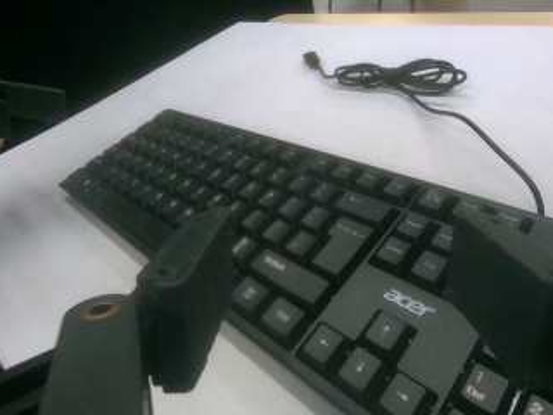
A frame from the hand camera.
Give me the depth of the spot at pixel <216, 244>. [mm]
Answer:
Approximately 88 mm.
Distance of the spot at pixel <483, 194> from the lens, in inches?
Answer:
I'd say 8.5 in.
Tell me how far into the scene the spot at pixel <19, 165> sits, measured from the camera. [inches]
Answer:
Around 17.5 in.
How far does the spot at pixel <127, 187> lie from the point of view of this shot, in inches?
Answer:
Close to 12.0 in.
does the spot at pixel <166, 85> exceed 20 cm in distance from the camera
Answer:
Yes.
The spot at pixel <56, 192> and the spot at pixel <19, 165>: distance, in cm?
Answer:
I get 11.2 cm.
